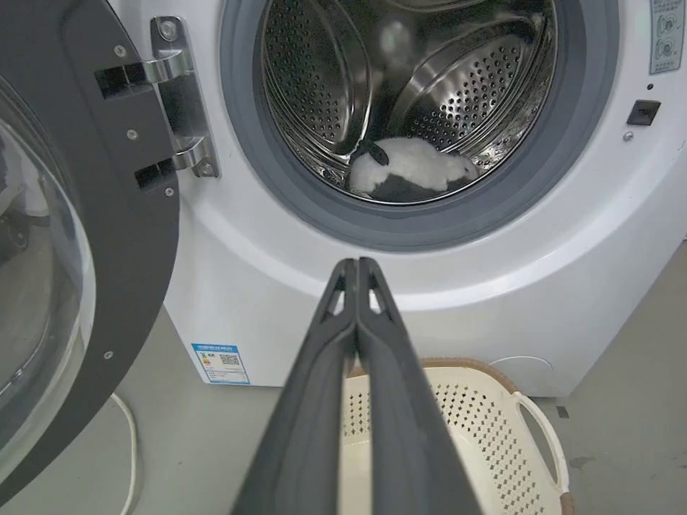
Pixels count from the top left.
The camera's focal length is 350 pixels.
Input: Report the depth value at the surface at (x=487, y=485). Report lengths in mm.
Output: roughly 472 mm
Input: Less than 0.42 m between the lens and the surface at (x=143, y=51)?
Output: yes
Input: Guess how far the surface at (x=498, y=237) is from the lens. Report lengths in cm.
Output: roughly 40 cm
